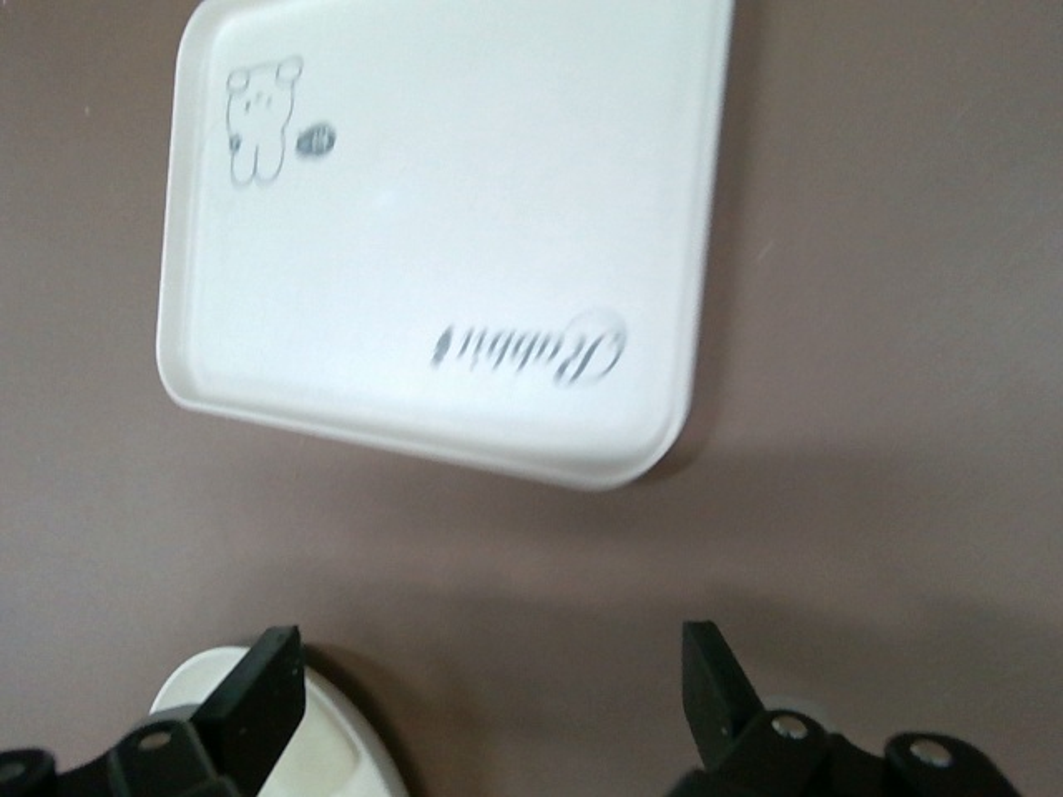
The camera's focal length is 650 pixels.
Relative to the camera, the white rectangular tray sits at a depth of 27.5 cm.
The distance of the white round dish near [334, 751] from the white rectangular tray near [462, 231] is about 23.6 cm.
